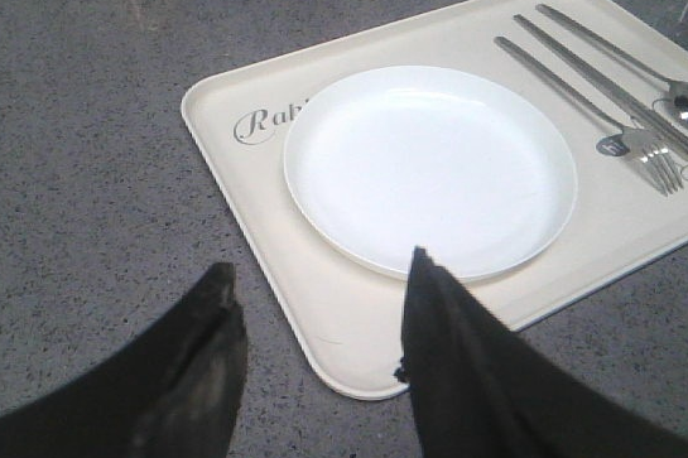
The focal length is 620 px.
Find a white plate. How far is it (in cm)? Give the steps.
Location: (432, 158)
Opposite edges: (285, 167), (576, 177)
Apparent size = √((576 - 285)² + (177 - 167)²) = 291 px
Real size ≈ 18.3 cm
Depth = focal length × real size / apparent size = 620 × 18.3 / 291 = 39.0 cm
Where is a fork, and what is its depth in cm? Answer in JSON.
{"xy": [645, 145], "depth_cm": 42.6}
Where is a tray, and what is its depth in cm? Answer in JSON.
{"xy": [342, 307], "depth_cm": 33.8}
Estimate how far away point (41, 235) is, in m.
0.371
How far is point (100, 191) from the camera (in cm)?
39.5
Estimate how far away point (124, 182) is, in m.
0.400
